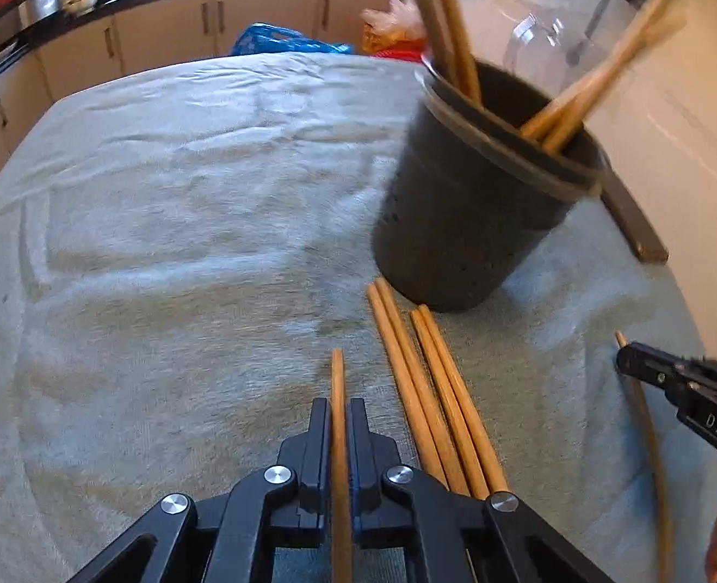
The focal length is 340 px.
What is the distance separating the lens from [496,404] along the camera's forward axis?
0.14m

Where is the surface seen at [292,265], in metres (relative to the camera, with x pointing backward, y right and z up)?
(-0.163, -0.032, 0.013)

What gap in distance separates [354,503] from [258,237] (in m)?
0.14

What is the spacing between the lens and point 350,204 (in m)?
0.19

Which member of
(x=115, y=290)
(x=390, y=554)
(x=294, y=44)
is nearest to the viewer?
(x=390, y=554)

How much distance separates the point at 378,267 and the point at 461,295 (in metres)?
0.04

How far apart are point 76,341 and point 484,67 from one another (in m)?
0.23

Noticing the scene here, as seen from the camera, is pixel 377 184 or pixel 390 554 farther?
pixel 377 184

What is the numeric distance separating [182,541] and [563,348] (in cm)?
20.0

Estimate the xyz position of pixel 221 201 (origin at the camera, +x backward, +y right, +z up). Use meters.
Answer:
(-0.179, -0.079, 0.054)

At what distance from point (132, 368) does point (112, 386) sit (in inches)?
0.51

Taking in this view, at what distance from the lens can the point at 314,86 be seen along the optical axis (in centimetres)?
27.9

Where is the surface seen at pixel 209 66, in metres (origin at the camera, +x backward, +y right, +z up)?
(-0.292, -0.164, 0.263)

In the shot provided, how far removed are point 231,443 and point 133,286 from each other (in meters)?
0.09

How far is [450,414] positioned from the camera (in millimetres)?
133

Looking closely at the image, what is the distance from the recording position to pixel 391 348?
0.478ft

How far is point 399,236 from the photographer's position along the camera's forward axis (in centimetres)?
14.6

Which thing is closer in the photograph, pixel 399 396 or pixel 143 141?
pixel 399 396

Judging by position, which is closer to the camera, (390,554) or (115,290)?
(390,554)

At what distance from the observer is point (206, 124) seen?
222 millimetres

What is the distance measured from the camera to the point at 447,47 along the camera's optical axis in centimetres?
9.3

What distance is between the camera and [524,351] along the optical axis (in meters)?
0.16

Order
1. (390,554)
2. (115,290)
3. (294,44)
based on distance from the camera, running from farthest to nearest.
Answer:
(294,44) → (115,290) → (390,554)
